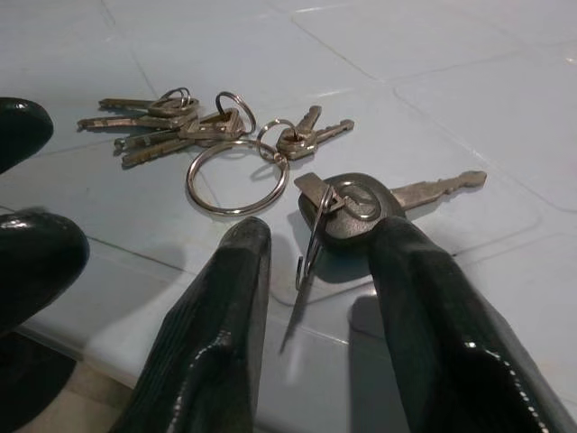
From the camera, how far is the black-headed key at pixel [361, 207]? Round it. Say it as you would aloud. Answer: twelve centimetres
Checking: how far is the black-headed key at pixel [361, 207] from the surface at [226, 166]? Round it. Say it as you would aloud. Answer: six centimetres
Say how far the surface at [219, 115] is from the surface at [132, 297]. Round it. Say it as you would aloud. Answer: nine centimetres
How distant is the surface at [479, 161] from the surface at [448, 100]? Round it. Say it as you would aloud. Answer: four centimetres
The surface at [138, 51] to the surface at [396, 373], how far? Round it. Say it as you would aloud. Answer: twenty-one centimetres
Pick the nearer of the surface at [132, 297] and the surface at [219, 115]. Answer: the surface at [132, 297]
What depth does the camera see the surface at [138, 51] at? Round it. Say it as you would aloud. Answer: twenty-one centimetres
